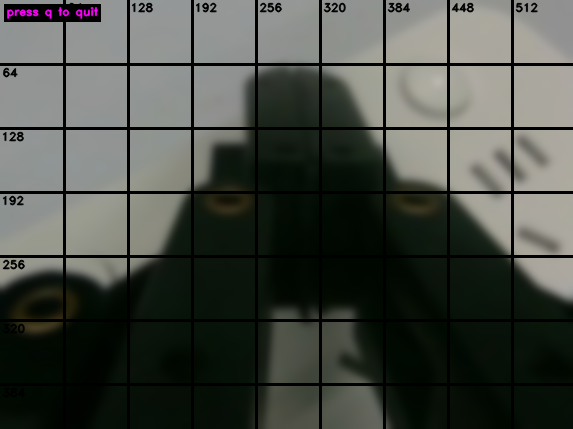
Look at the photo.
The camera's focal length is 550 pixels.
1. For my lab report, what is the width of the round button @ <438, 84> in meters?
0.015 m
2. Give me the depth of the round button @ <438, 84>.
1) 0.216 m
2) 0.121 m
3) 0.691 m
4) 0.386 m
2
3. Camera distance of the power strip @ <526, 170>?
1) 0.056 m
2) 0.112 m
2
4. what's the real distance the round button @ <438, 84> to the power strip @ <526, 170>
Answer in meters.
0.026 m
